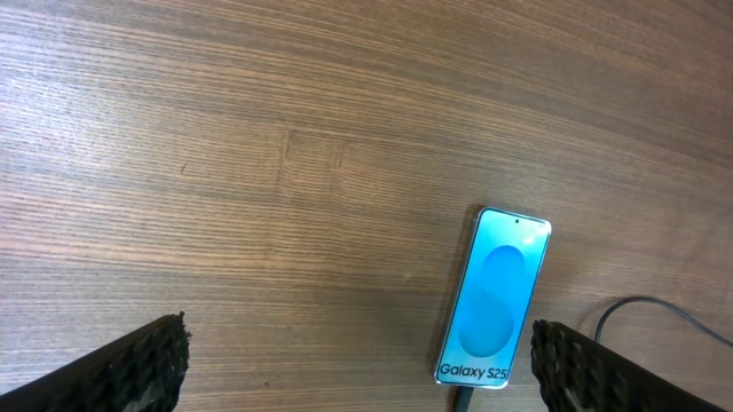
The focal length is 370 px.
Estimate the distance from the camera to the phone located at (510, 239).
29.5 centimeters
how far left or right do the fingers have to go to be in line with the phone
11.4 centimeters to the right
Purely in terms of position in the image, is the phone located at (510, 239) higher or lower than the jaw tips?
higher
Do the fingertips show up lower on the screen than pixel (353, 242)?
yes
